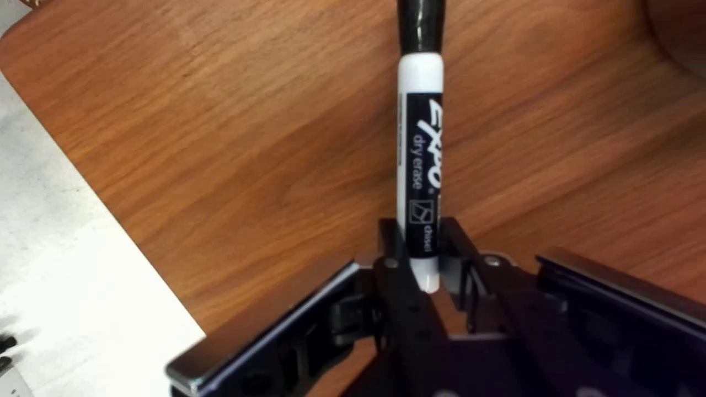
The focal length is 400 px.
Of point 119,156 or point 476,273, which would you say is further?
point 119,156

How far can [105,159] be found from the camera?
0.201 m

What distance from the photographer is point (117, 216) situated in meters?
0.210

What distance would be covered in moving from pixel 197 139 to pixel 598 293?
17.7 centimetres

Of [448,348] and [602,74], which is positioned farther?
[602,74]

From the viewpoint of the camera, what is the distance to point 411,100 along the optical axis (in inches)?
5.68

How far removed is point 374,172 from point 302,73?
0.058 metres

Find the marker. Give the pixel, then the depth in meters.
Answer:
(420, 146), 0.146 meters

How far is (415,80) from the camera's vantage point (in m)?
0.142

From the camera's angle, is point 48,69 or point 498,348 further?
point 48,69

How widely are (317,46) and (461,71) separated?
0.067 m

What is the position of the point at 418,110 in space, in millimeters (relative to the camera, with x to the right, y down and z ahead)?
(23, -32, 144)

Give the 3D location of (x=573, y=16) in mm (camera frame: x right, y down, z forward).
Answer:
(97, -81, 178)

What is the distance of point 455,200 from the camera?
20.5cm

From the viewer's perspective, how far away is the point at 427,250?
0.508 ft

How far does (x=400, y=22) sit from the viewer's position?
0.142 metres

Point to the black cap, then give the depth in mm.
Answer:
(422,25), 138 mm

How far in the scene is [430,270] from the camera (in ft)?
0.512

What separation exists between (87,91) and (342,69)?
0.121 m
